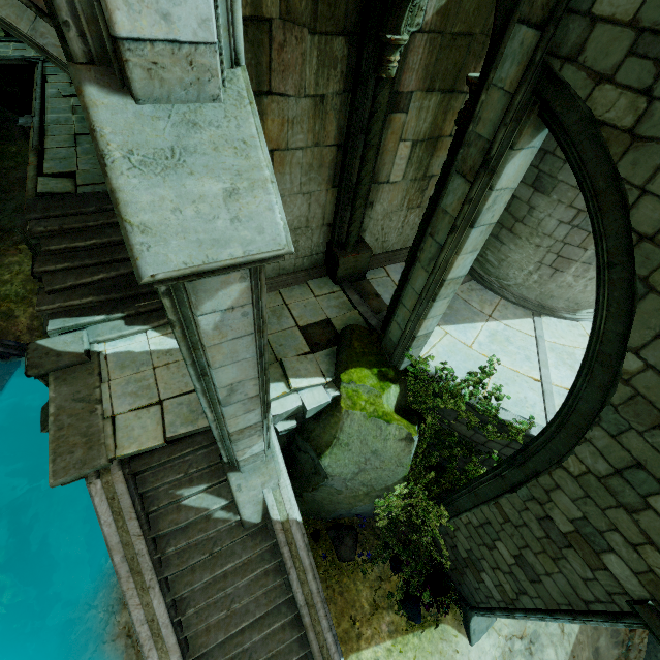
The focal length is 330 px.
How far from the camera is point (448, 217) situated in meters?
4.83

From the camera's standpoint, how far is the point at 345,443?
23.4 ft

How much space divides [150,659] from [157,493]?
8.62 feet

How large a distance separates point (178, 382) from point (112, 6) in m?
6.13

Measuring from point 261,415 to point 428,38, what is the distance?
7.23 metres

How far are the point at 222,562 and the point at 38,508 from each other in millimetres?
7409

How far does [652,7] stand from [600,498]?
4826 millimetres

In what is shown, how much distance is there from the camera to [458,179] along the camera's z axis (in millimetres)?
4498

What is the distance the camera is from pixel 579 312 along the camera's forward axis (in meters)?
9.42

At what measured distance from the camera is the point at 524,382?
308 inches

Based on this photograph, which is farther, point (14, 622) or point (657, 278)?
point (14, 622)

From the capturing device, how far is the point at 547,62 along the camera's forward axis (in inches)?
128

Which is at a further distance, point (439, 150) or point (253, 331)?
point (439, 150)

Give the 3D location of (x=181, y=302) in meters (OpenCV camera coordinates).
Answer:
(-1.24, -0.23, 2.76)

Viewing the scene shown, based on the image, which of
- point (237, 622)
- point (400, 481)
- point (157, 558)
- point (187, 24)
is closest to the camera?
point (187, 24)

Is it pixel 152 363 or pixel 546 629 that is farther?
pixel 546 629

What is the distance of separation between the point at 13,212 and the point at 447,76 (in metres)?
19.3

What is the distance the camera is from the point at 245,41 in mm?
4892

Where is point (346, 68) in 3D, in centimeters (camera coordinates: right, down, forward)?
(29, -457, 577)

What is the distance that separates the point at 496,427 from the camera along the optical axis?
277 inches

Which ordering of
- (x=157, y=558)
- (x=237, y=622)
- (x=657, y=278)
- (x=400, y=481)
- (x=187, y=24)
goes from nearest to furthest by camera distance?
(x=187, y=24)
(x=657, y=278)
(x=157, y=558)
(x=237, y=622)
(x=400, y=481)

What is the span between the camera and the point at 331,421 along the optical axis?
7065 mm

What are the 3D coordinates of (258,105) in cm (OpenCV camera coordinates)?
(-120, -379, 559)
